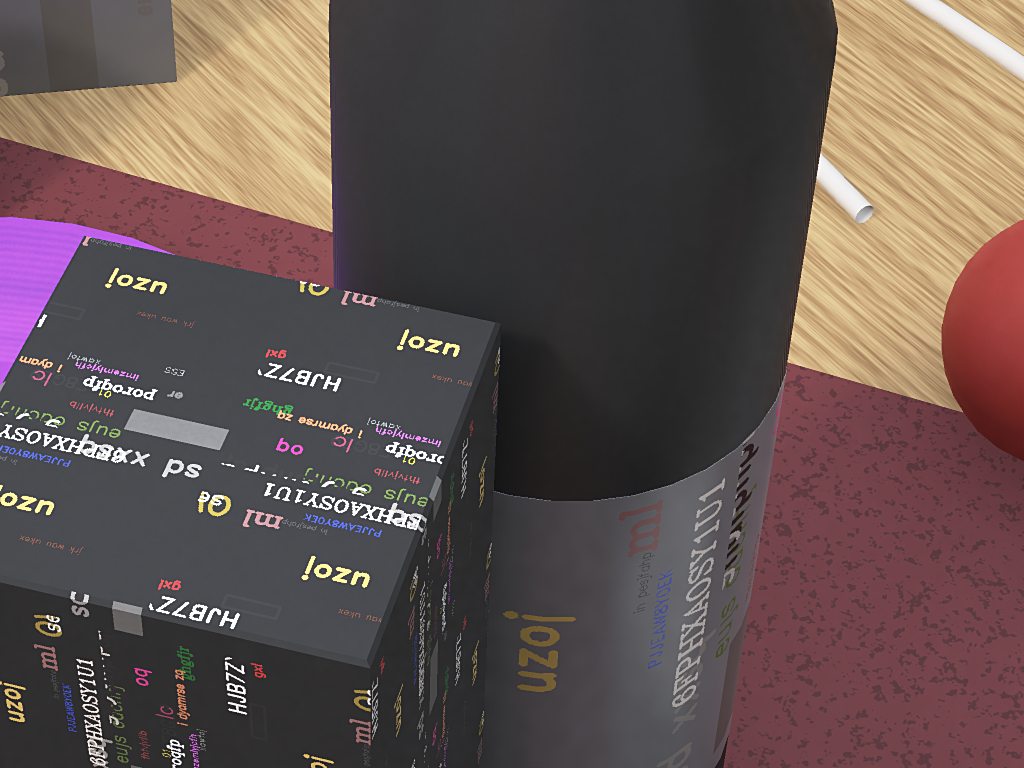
What's the depth of the surface at [475, 158] in this frame?
426mm

Identify whichever of the surface at [79, 70] and the surface at [242, 458] lies farther from the camera.
The surface at [79, 70]

The surface at [72, 519] — depth?
404mm

Find the depth of the surface at [686, 34].
420mm

How far is the surface at [72, 519] from the surface at [605, 517]?
117mm

What's the range from the camera to the surface at [45, 316]?
434mm

If I'm looking through this camera, how far away is the surface at [605, 517]?
484mm

